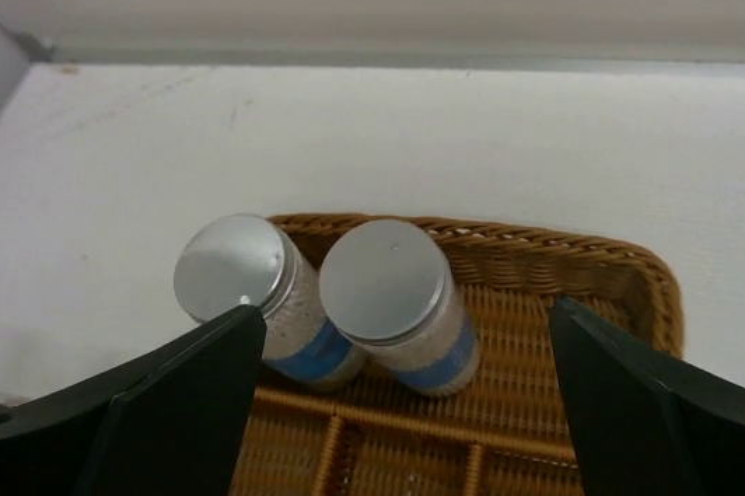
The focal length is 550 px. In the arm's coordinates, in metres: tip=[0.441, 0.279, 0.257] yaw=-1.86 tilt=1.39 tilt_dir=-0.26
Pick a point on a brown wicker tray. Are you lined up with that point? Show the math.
Brown wicker tray: at (376, 477)
Going straight down, the gripper lands at: (475, 433)
Offset right in the picture ≈ -0.070 m
Offset up in the picture ≈ -0.014 m
Picture right, in the arm's axes = (cos(yaw), sin(yaw)) = (cos(-1.86), sin(-1.86)) = (-0.285, -0.958)
Picture up, in the arm's axes = (-sin(yaw), cos(yaw)) = (0.958, -0.285)
Move = offset right × picture right + offset up × picture up = -0.070 × (-0.285, -0.958) + (-0.014) × (0.958, -0.285) = (0.007, 0.071) m
Goal = tip + move = (0.441, 0.279) + (0.007, 0.071) = (0.448, 0.350) m
Distance to move = √(0.007² + 0.071²) = 0.071 m
Lined up (within 0.02 m)? 0.071 ≥ 0.02, so no
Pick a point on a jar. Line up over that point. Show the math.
Jar: at (240, 259)
Going straight down, the gripper lands at: (475, 433)
Offset right in the picture ≈ -0.098 m
Offset up in the picture ≈ 0.067 m
Picture right, in the arm's axes = (cos(yaw), sin(yaw)) = (cos(-1.86), sin(-1.86)) = (-0.285, -0.958)
Picture up, in the arm's axes = (-sin(yaw), cos(yaw)) = (0.958, -0.285)
Move = offset right × picture right + offset up × picture up = -0.098 × (-0.285, -0.958) + 0.067 × (0.958, -0.285) = (0.092, 0.075) m
Goal = tip + move = (0.441, 0.279) + (0.092, 0.075) = (0.533, 0.354) m
Distance to move = √(0.092² + 0.075²) = 0.119 m
Lined up already (within 0.02 m)? 0.119 ≥ 0.02, so no
